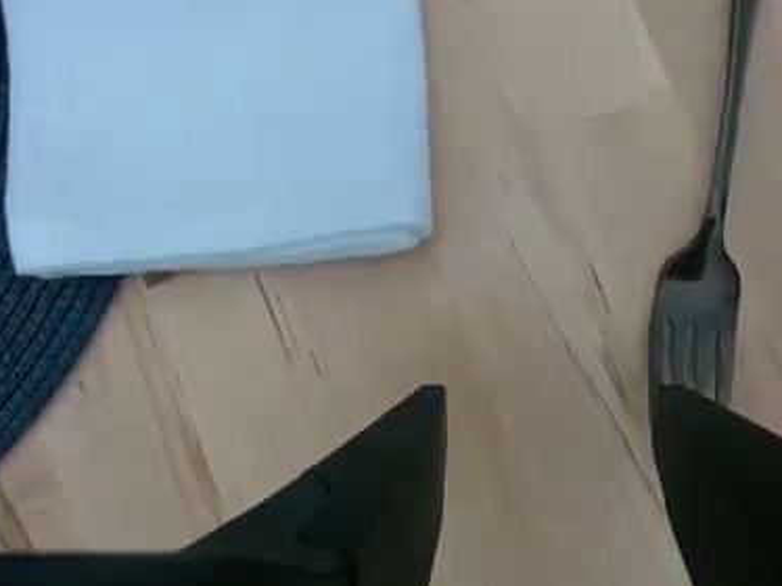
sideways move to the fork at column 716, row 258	Right by 61 millimetres
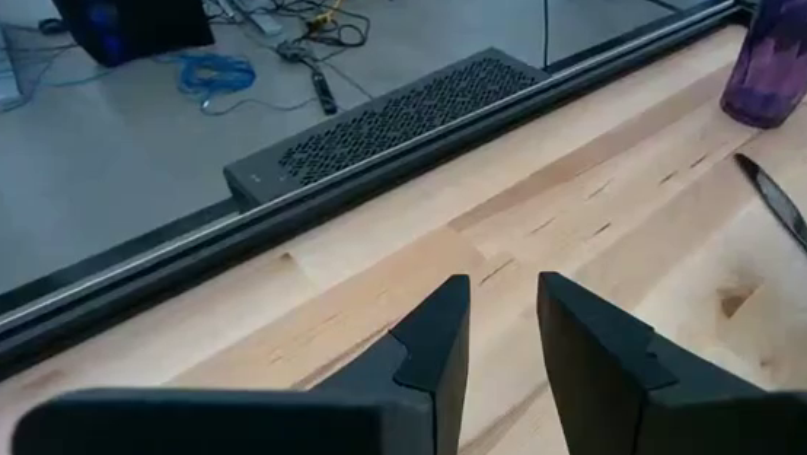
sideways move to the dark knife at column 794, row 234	Right by 241 millimetres
